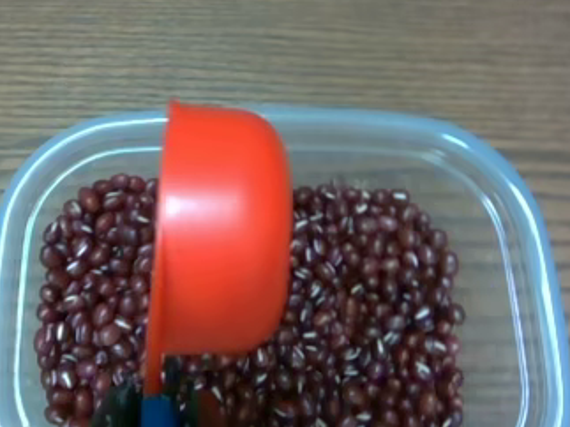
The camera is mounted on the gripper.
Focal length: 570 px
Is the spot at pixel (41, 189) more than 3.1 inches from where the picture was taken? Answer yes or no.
yes
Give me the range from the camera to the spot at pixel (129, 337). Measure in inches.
approx. 7.0 inches
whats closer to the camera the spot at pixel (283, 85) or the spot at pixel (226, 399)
the spot at pixel (226, 399)
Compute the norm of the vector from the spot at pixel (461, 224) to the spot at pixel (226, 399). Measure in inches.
approx. 4.3 inches
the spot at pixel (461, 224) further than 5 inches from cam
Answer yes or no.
yes
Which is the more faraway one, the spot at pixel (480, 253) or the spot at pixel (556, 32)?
the spot at pixel (556, 32)
